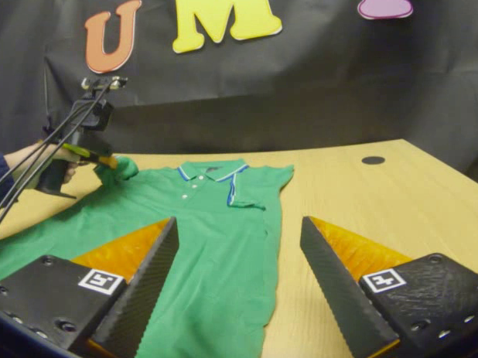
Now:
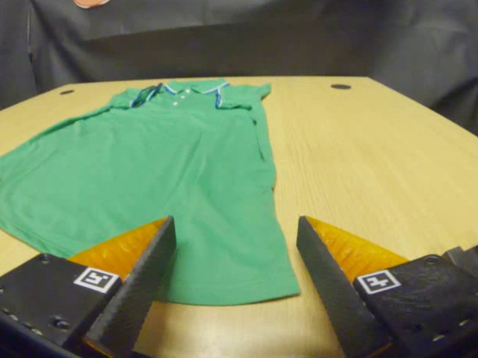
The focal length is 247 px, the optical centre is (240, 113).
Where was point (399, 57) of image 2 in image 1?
[436, 113]
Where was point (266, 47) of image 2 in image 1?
[289, 118]
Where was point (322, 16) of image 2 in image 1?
[348, 77]
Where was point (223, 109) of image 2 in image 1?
[235, 208]
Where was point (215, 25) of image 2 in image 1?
[231, 95]
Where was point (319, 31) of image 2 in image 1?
[347, 94]
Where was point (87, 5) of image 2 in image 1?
[100, 71]
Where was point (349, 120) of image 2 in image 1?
[379, 222]
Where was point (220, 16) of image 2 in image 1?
[236, 85]
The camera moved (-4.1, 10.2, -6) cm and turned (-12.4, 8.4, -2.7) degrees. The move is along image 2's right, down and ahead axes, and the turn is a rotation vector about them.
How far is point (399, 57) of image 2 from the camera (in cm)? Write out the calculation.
Match in image 1: (436, 113)
Lens distortion: too large to triangulate
Depth by eye ≈ 63.6 cm
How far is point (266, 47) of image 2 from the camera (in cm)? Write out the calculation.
Match in image 1: (289, 118)
Lens distortion: too large to triangulate
Depth by eye ≈ 73.3 cm
